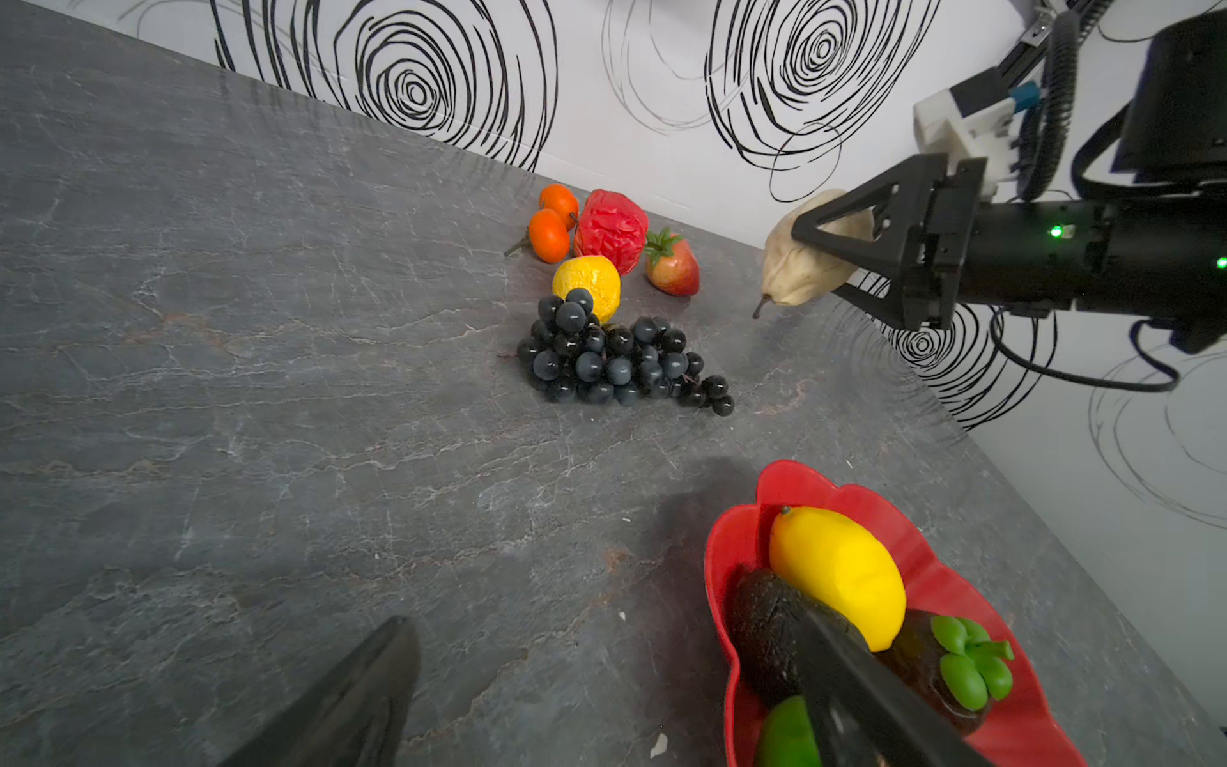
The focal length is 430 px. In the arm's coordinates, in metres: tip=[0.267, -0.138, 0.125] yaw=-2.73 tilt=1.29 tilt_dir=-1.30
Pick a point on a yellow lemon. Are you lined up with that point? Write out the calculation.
Yellow lemon: at (828, 555)
Where the gripper would land if lowered straight down: (479, 729)
Gap right in the image ≈ 0.164 m
Gap up in the image ≈ 0.076 m
Image right, in the arm's axes = (cos(yaw), sin(yaw)) = (cos(-2.73), sin(-2.73)) = (-0.916, -0.400)
Image up, in the arm's axes = (-sin(yaw), cos(yaw)) = (0.400, -0.916)
Move = gap right × image right + gap up × image up = 0.164 × (-0.916, -0.400) + 0.076 × (0.400, -0.916) = (-0.120, -0.135) m
Target = tip + move = (0.267, -0.138) + (-0.120, -0.135) = (0.147, -0.273) m
Distance to move = √((-0.120)² + (-0.135)²) = 0.181 m
Lined up (within 0.02 m)? 0.181 ≥ 0.02, so no
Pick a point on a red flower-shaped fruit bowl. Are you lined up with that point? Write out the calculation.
Red flower-shaped fruit bowl: at (1020, 736)
Where the gripper would land if lowered straight down: (479, 729)
Gap right in the image ≈ 0.308 m
Gap up in the image ≈ 0.012 m
Image right, in the arm's axes = (cos(yaw), sin(yaw)) = (cos(-2.73), sin(-2.73)) = (-0.916, -0.400)
Image up, in the arm's axes = (-sin(yaw), cos(yaw)) = (0.400, -0.916)
Move = gap right × image right + gap up × image up = 0.308 × (-0.916, -0.400) + 0.012 × (0.400, -0.916) = (-0.277, -0.134) m
Target = tip + move = (0.267, -0.138) + (-0.277, -0.134) = (-0.010, -0.272) m
Distance to move = √((-0.277)² + (-0.134)²) = 0.308 m
Lined up (within 0.02 m)? 0.308 ≥ 0.02, so no
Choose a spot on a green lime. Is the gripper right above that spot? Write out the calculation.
Green lime: at (786, 741)
Where the gripper would land if lowered straight down: (479, 729)
Gap right in the image ≈ 0.108 m
Gap up in the image ≈ -0.005 m
Image right, in the arm's axes = (cos(yaw), sin(yaw)) = (cos(-2.73), sin(-2.73)) = (-0.916, -0.400)
Image up, in the arm's axes = (-sin(yaw), cos(yaw)) = (0.400, -0.916)
Move = gap right × image right + gap up × image up = 0.108 × (-0.916, -0.400) + (-0.005) × (0.400, -0.916) = (-0.101, -0.039) m
Target = tip + move = (0.267, -0.138) + (-0.101, -0.039) = (0.166, -0.177) m
Distance to move = √((-0.101)² + (-0.039)²) = 0.108 m
Lined up (within 0.02 m)? 0.108 ≥ 0.02, so no
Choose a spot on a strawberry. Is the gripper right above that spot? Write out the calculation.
Strawberry: at (671, 259)
Where the gripper would land if lowered straight down: (479, 729)
Gap right in the image ≈ 0.107 m
Gap up in the image ≈ 0.363 m
Image right, in the arm's axes = (cos(yaw), sin(yaw)) = (cos(-2.73), sin(-2.73)) = (-0.916, -0.400)
Image up, in the arm's axes = (-sin(yaw), cos(yaw)) = (0.400, -0.916)
Move = gap right × image right + gap up × image up = 0.107 × (-0.916, -0.400) + 0.363 × (0.400, -0.916) = (0.047, -0.375) m
Target = tip + move = (0.267, -0.138) + (0.047, -0.375) = (0.314, -0.513) m
Distance to move = √(0.047² + (-0.375)²) = 0.378 m
Lined up (within 0.02 m)? 0.378 ≥ 0.02, so no
